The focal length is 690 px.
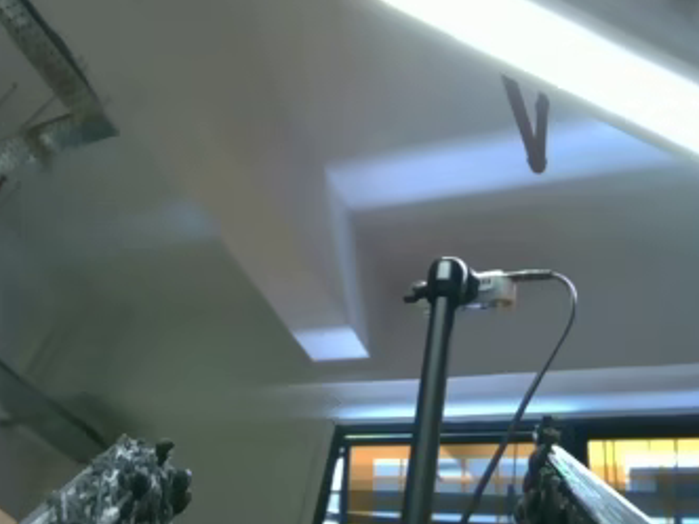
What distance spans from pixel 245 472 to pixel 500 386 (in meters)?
1.49

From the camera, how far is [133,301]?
13.055 ft

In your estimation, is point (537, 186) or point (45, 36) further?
point (537, 186)

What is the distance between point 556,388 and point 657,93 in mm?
1822

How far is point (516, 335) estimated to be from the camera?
302.5 centimetres

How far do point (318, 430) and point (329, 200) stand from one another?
1356 millimetres

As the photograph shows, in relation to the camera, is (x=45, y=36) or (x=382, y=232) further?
(x=382, y=232)

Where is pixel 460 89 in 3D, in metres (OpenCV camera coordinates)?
(0.394, -0.616, 2.411)

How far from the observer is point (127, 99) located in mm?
2399

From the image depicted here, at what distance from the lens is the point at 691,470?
2873 mm

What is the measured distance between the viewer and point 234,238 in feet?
9.28

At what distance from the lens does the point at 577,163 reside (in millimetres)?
2585

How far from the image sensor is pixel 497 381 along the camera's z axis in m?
3.01

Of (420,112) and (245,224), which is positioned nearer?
(420,112)

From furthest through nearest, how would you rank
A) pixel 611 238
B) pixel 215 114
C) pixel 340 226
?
pixel 340 226 > pixel 611 238 > pixel 215 114

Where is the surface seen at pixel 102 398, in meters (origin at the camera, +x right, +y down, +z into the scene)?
(-1.430, 0.788, 3.988)

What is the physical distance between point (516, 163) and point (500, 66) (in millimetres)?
1211

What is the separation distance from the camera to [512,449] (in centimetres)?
327.1

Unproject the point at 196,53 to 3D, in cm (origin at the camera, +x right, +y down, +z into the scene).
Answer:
(-53.7, -73.5, 237.4)

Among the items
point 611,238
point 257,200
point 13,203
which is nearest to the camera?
point 257,200

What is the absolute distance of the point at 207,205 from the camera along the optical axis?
8.857 ft

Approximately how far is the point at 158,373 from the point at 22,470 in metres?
1.22

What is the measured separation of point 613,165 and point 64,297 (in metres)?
3.17
